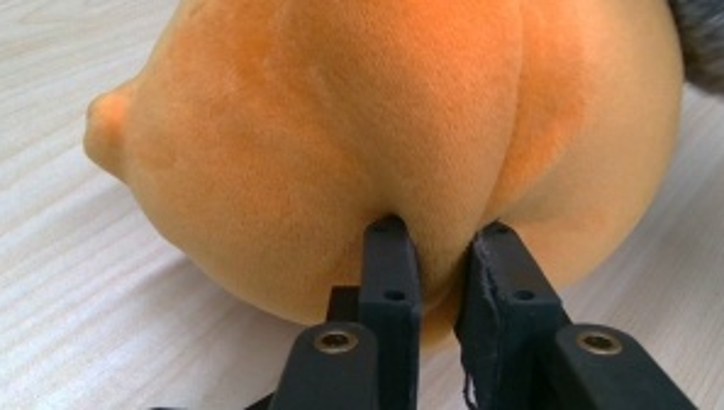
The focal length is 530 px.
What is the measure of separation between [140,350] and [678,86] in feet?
0.515

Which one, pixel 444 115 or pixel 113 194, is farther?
pixel 113 194

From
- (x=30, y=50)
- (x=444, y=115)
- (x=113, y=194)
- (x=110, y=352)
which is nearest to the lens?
(x=444, y=115)

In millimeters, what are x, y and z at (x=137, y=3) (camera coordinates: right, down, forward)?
(-99, -89, 245)

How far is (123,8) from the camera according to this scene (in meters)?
0.242

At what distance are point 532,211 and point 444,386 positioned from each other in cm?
8.0

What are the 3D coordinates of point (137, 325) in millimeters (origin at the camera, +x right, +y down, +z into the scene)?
(-66, 36, 158)

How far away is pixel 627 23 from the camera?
9.7 centimetres

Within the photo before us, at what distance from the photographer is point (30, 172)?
184 millimetres

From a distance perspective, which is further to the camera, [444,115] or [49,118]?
[49,118]

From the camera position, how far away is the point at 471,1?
8.5 cm

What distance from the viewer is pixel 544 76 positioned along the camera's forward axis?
90 millimetres

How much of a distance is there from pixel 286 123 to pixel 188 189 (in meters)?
0.027

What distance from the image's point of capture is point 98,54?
0.729ft

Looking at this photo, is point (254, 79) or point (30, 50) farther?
point (30, 50)

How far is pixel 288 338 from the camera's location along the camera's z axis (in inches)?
6.39

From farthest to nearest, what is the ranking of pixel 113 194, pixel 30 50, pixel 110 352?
pixel 30 50 → pixel 113 194 → pixel 110 352

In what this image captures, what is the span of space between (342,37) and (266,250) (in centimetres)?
4.3

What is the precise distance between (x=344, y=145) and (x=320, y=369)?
41mm

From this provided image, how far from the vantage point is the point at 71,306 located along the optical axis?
0.520ft

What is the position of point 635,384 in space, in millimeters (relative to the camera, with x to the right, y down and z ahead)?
(32, 21, 59)

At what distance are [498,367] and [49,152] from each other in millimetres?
177

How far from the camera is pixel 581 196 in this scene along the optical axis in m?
0.106
